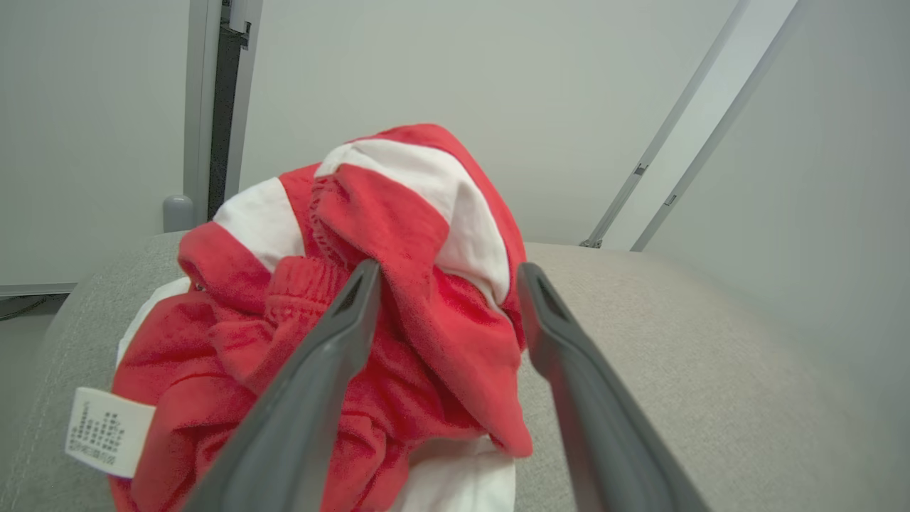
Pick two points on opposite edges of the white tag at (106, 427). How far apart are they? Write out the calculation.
Physical span: about 2.5 cm
Endpoints: (95, 467), (116, 396)
Span in pixels = sqrt((116 - 95)^2 + (467 - 396)^2) = 74 px
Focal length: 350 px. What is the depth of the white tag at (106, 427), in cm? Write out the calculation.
Depth = focal length * physical span / span in pixels = 350 * 2.5 / 74 = 11.8 cm
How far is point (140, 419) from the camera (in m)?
0.115
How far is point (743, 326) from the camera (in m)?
0.501
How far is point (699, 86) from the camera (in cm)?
95.2
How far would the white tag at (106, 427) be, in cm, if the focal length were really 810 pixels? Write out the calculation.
Depth = focal length * physical span / span in pixels = 810 * 2.5 / 74 = 27.4 cm
